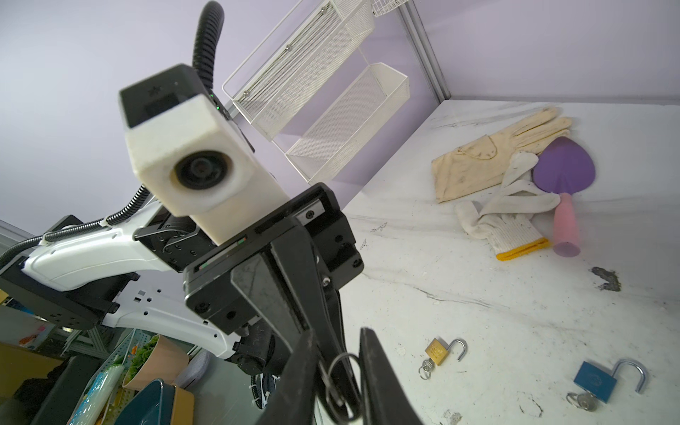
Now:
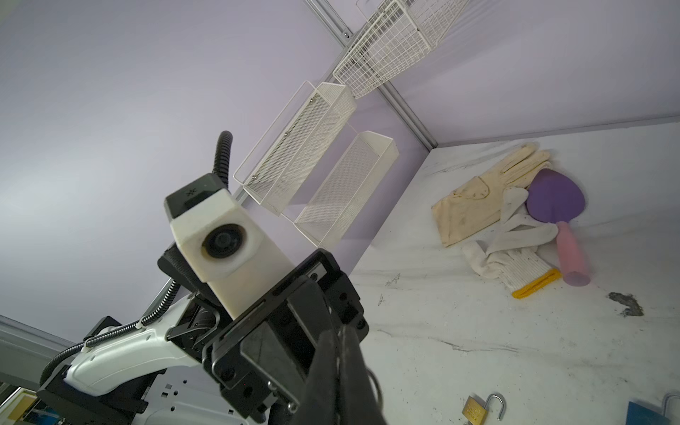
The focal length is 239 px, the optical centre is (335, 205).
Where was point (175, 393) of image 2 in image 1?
[149, 300]
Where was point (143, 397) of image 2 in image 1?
[115, 300]
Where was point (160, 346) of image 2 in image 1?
[128, 246]
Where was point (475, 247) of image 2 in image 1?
[469, 206]
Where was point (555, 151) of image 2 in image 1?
[577, 119]
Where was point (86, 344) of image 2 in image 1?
[45, 238]
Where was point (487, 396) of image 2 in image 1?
[451, 341]
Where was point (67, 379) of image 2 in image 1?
[25, 270]
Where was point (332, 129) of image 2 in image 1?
[342, 50]
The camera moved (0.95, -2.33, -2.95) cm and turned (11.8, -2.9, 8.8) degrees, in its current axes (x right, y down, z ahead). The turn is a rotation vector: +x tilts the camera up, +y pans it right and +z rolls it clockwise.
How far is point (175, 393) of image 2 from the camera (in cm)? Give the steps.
In image 1: (149, 300)
Lens distortion: small, but non-square pixels can throw off triangulation
Depth by eye ≈ 37.4 cm
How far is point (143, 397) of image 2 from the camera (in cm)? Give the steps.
In image 1: (115, 300)
Lens distortion: small, but non-square pixels can throw off triangulation
Depth by eye ≈ 34.2 cm
